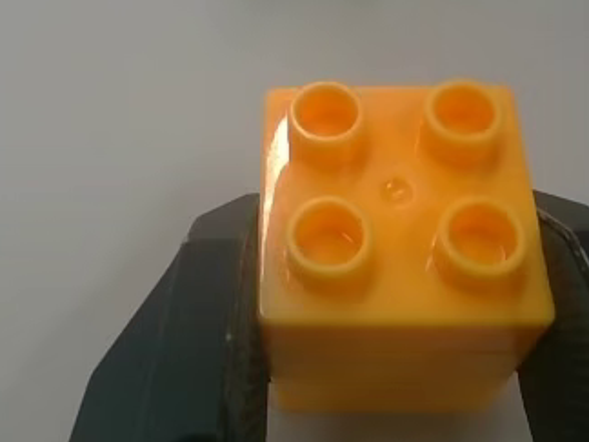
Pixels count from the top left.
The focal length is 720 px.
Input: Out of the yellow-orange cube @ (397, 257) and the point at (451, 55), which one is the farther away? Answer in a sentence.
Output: Of the yellow-orange cube @ (397, 257) and the point at (451, 55), the more distant from the viewpoint is the point at (451, 55).
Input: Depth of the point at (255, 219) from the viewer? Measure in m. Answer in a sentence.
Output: The point at (255, 219) sits 0.087 metres from the camera.
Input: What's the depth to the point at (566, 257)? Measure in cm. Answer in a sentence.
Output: The camera is separated from the point at (566, 257) by 7.7 centimetres.
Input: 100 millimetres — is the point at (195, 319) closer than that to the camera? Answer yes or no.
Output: yes
